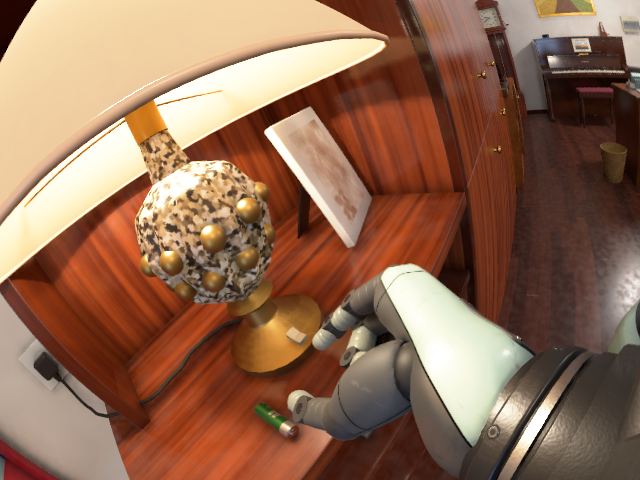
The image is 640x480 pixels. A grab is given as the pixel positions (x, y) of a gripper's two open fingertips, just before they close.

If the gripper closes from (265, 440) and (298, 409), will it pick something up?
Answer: Yes

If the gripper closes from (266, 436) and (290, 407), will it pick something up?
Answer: Yes

